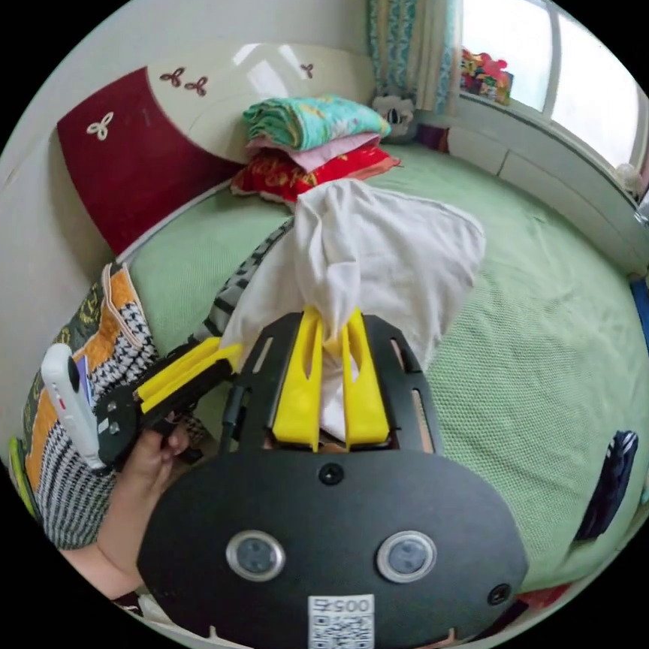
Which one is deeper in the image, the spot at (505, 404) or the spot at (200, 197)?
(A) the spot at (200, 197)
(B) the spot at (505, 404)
(A) the spot at (200, 197)
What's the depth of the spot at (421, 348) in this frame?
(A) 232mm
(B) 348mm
(A) 232mm
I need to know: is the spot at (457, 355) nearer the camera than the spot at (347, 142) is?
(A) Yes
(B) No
(A) Yes
